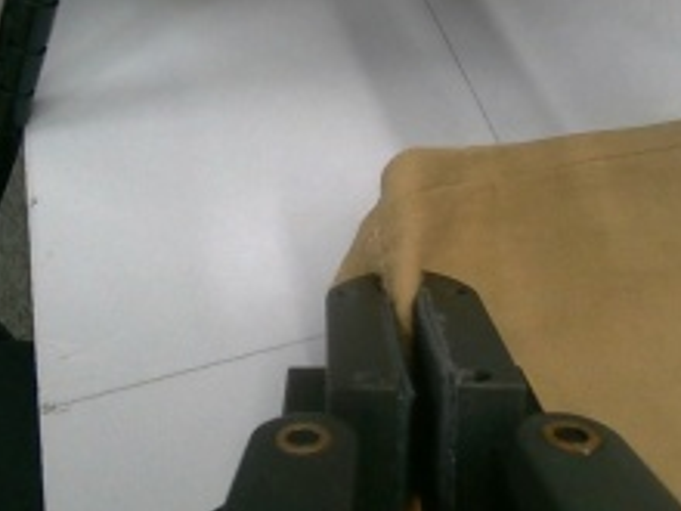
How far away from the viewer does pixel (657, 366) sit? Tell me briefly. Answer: 11 cm from the camera.
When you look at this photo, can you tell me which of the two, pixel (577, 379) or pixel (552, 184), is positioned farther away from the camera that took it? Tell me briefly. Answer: I'd go with pixel (552, 184).
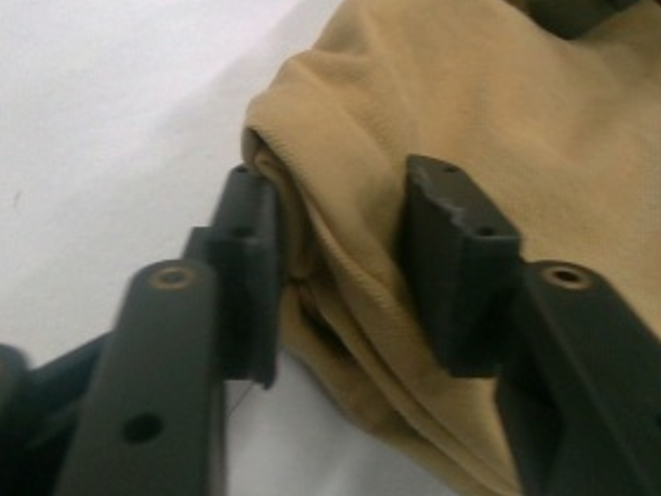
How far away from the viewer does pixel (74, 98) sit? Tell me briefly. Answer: 11 cm from the camera.
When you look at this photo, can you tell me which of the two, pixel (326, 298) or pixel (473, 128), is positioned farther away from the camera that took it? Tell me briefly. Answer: I'd go with pixel (473, 128).
